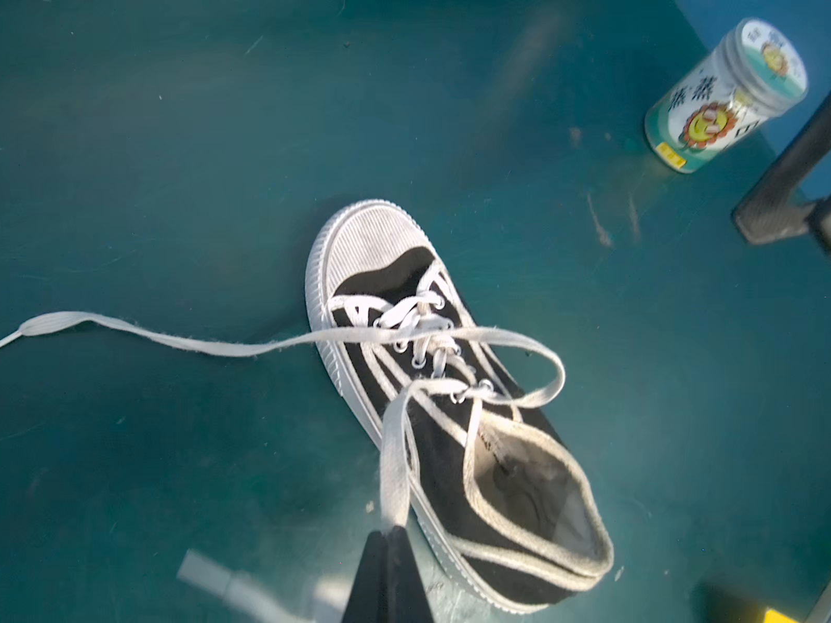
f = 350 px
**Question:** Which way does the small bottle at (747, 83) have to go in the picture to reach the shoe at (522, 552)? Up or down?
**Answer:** down

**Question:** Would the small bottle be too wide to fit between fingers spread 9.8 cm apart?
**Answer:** no

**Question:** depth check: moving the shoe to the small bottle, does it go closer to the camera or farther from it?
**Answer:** farther

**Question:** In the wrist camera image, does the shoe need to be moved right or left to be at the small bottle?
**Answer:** right

